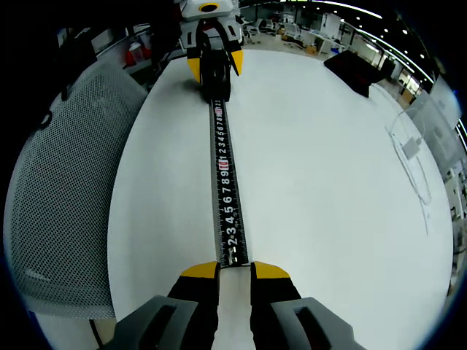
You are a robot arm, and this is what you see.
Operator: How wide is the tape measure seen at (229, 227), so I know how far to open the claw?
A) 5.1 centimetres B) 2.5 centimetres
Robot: B
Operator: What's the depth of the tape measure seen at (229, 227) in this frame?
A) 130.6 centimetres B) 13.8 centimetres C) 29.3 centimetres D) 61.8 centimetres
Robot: B
